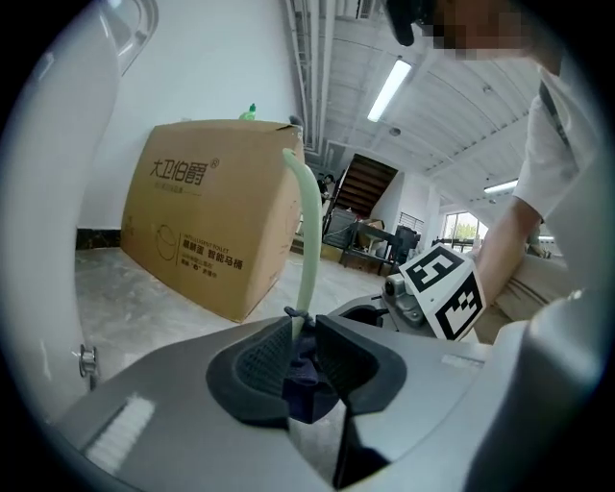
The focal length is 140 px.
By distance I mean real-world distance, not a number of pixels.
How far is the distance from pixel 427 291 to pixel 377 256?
3613mm

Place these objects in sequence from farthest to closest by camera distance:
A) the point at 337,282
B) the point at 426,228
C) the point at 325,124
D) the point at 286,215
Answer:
the point at 426,228 > the point at 325,124 > the point at 337,282 > the point at 286,215

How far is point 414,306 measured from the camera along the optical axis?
120 millimetres

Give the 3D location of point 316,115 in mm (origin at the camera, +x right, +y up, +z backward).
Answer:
(181, 2420, -2179)

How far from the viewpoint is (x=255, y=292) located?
465 millimetres

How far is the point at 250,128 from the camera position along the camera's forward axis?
1.234 feet

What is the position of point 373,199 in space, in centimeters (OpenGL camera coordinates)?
(215.2, 147.1, -434.5)

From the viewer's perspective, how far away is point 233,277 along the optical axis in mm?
409

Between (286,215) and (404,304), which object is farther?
(286,215)

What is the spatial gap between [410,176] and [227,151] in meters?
4.429

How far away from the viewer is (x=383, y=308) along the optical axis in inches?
6.23

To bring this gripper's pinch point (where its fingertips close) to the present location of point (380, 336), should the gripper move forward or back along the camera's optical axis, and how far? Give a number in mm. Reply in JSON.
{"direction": "back", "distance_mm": 43}

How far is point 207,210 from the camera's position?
39.3cm

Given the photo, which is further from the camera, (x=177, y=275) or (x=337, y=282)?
(x=337, y=282)

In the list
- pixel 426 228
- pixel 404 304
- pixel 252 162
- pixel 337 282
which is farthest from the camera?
pixel 426 228

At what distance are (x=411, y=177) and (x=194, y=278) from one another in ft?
15.498

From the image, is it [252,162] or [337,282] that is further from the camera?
[337,282]

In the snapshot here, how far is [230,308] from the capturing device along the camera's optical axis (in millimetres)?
414

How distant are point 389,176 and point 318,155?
209.1 centimetres

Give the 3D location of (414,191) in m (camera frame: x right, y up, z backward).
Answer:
(3.013, 1.484, -3.373)

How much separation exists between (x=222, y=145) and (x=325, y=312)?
0.837 metres

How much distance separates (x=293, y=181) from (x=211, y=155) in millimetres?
292

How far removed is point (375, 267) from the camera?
120.70 inches

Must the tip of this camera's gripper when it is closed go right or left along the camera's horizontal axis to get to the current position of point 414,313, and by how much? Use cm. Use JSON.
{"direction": "right", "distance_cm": 9.6}

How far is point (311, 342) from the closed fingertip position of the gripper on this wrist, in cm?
5.5

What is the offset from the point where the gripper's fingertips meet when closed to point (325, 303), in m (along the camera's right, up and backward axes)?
(0.102, -0.299, -0.718)

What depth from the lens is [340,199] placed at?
15.448ft
